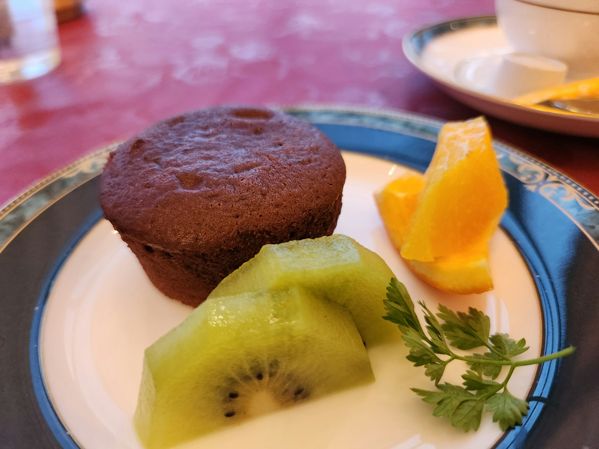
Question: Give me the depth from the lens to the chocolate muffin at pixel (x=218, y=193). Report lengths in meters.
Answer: 0.155 m

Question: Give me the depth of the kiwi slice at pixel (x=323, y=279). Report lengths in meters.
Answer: 0.137 m

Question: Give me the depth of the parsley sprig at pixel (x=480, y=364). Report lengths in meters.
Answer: 0.140 m

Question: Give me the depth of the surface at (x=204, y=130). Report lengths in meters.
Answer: 0.179 m

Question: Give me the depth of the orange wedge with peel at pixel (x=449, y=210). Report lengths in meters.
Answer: 0.161 m

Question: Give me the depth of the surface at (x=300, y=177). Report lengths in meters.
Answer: 0.164 m

